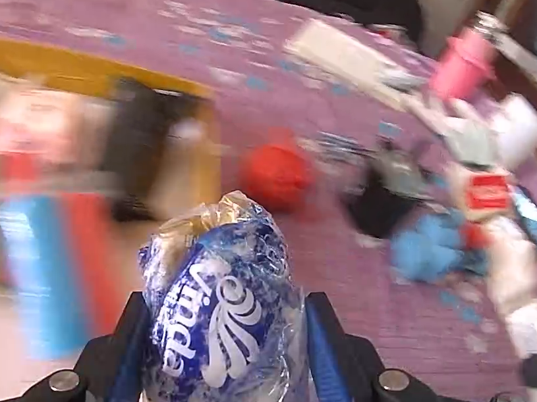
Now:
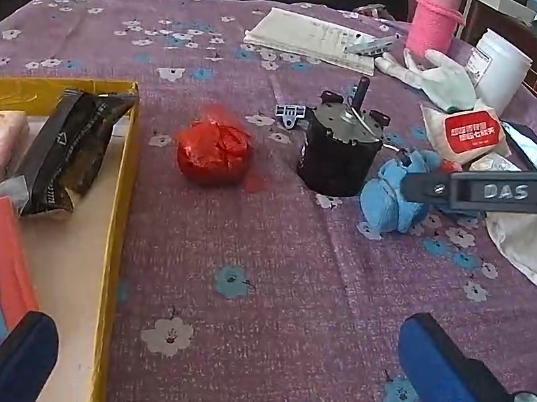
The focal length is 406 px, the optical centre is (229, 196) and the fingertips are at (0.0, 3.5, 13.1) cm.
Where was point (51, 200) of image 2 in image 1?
[134, 206]
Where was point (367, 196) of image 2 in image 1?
[403, 244]
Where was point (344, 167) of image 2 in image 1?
[388, 214]
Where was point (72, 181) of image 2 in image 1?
[141, 184]
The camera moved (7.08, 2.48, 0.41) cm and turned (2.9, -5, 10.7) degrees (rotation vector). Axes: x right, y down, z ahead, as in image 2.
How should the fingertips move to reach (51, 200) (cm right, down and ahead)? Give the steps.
In image 1: (134, 206)
Lens distortion: too large to triangulate
Depth by eye ≈ 23.2 cm
Right of the camera ≈ -10.9 cm
Down from the camera ≈ 0.2 cm
From the fingertips = (right, down, depth) - fingertips = (-10.9, 0.2, 23.2) - (0.0, 3.5, 13.1) = (-10.9, -3.3, 10.1) cm
Is that point where the fingertips would close? no
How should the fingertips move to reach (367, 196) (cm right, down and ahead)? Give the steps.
In image 1: (403, 244)
Lens distortion: too large to triangulate
Depth by eye ≈ 28.3 cm
Right of the camera ≈ 10.0 cm
Down from the camera ≈ 0.0 cm
From the fingertips = (right, down, depth) - fingertips = (10.0, 0.0, 28.3) - (0.0, 3.5, 13.1) = (10.0, -3.5, 15.2) cm
Is that point where the fingertips would close? no
